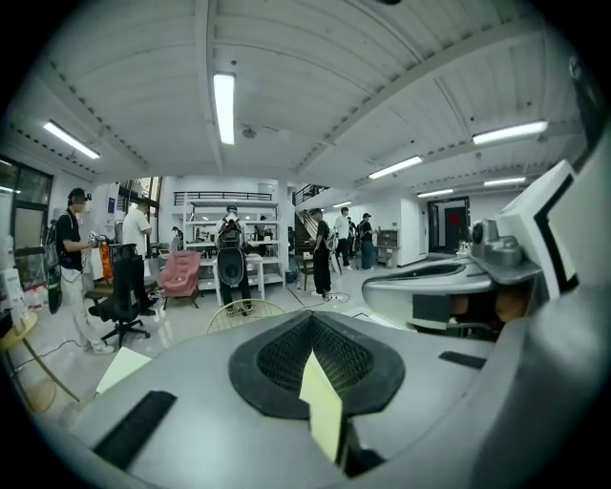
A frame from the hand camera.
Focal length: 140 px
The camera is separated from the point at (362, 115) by 1.38 metres.
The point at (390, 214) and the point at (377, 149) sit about 2.63 metres from each other.
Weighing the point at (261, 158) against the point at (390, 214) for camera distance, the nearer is the point at (261, 158).
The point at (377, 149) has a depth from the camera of 2.34 metres.
